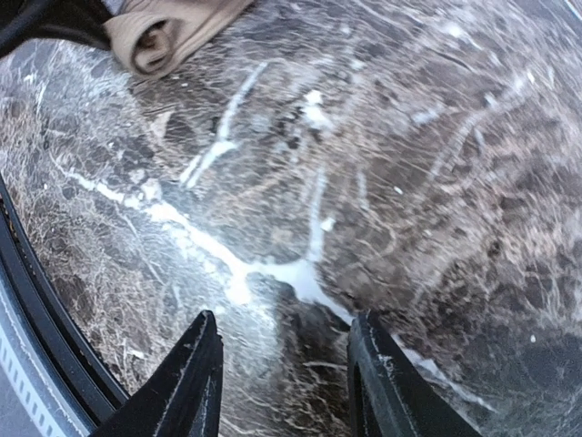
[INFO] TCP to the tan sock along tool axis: 4.5in.
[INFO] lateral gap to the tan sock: Left: 2.7in.
